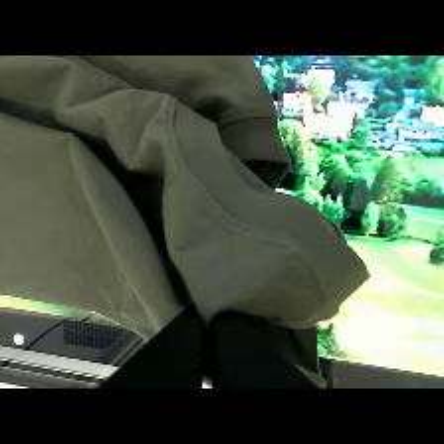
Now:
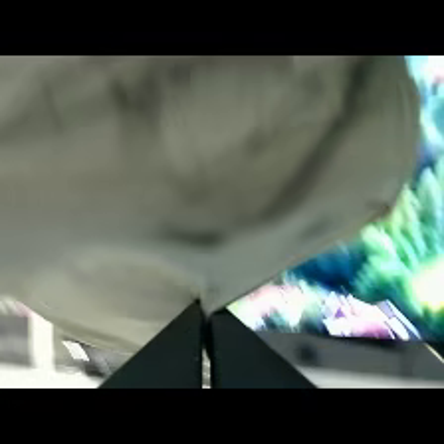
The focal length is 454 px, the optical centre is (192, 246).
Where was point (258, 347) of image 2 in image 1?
on the gripper
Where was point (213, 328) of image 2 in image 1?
on the gripper
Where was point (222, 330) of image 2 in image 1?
on the gripper
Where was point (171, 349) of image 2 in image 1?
on the gripper
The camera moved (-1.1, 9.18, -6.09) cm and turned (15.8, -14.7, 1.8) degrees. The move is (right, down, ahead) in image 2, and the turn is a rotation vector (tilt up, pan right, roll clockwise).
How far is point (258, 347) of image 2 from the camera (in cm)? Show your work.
In image 1: it moves with the camera, so can't triangulate
Depth ≈ 12.3 cm
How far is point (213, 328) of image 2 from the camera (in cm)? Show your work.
In image 1: it moves with the camera, so can't triangulate
Depth ≈ 13.7 cm
